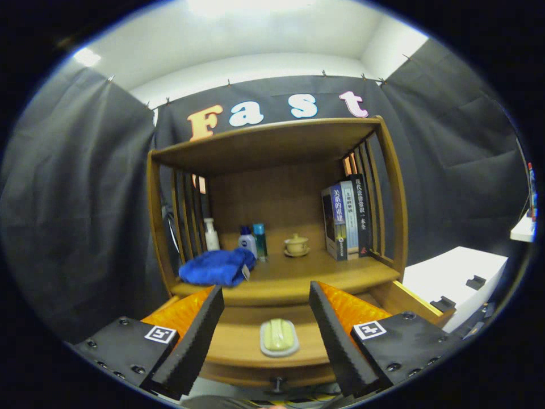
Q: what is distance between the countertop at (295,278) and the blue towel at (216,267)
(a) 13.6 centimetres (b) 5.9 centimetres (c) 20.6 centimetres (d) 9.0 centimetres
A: c
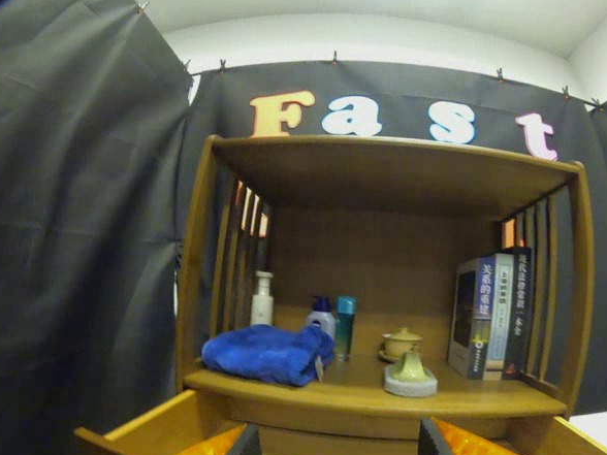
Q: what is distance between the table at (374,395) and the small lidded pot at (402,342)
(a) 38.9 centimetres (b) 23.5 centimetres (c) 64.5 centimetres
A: b
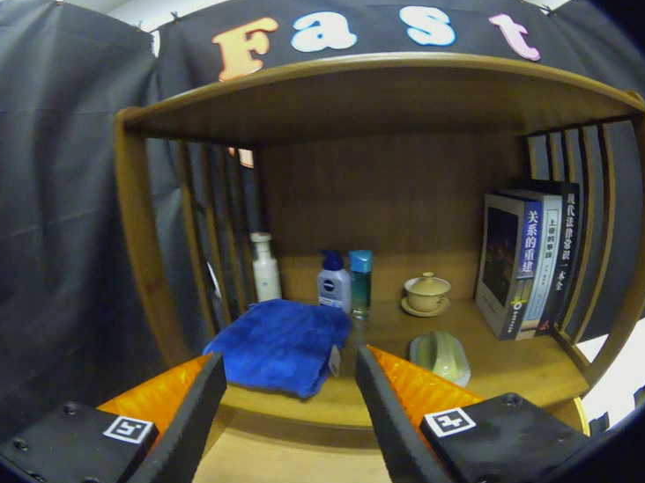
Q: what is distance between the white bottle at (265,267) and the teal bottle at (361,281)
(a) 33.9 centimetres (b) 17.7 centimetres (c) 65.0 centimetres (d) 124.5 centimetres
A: b
